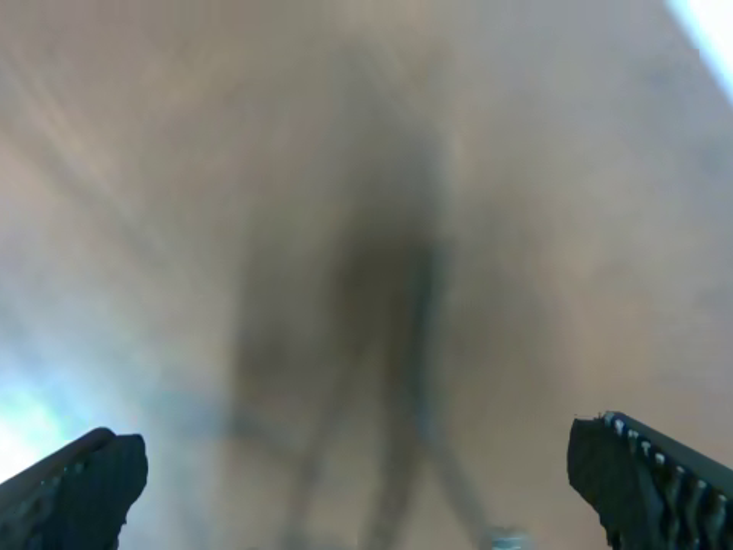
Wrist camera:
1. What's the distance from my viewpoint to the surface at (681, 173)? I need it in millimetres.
428 millimetres
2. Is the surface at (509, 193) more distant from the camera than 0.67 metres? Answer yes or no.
no
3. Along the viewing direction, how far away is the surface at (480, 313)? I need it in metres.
0.324 metres
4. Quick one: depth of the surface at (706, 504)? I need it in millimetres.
69 millimetres
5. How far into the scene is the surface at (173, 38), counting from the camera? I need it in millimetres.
285 millimetres
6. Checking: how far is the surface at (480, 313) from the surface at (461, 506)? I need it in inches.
4.6 inches
